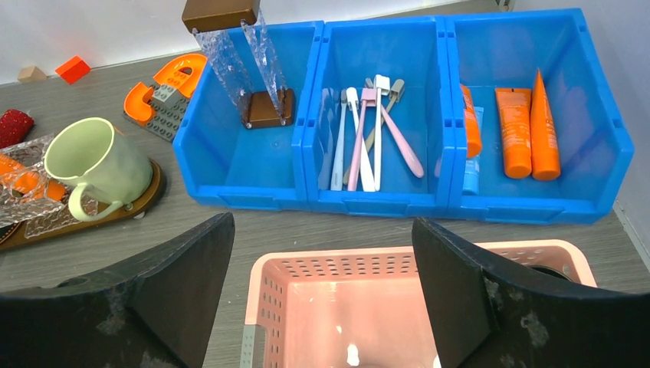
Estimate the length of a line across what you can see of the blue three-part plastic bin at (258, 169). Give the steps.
Actual size ≈ 45.2 cm
Opposite edges: (185, 116), (620, 116)
Apparent size = 620 - 185 = 435 px
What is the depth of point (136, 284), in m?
0.075
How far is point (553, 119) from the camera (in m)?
0.410
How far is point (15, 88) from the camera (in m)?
0.661
